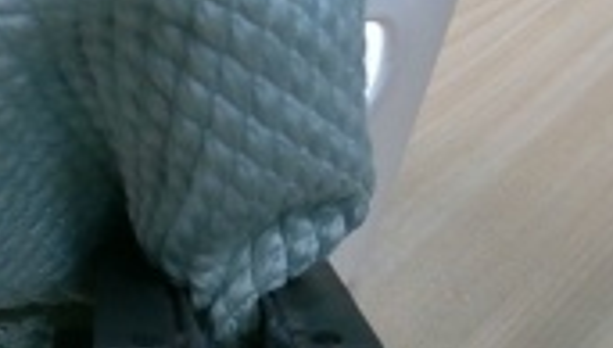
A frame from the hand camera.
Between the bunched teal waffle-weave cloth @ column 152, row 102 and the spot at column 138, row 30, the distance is 0.8 cm.
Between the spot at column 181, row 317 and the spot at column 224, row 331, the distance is 0.5 cm.
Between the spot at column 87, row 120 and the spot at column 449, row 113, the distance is 21.4 cm.
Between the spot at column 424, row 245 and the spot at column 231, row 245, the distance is 16.2 cm.
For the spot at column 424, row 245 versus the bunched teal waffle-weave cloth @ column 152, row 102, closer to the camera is the bunched teal waffle-weave cloth @ column 152, row 102.
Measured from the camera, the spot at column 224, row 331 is 8.8 cm away.
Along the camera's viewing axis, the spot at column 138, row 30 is 7.5 cm out.
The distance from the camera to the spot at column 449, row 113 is 28.4 cm.
